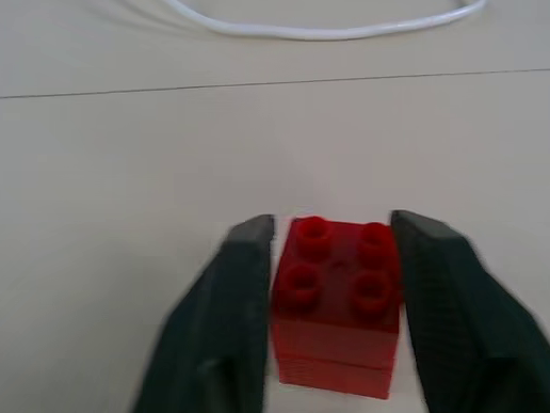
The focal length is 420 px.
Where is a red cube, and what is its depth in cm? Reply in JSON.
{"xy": [336, 301], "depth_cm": 9.3}
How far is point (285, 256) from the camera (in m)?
0.101
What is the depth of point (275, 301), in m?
0.093
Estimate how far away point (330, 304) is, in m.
0.092
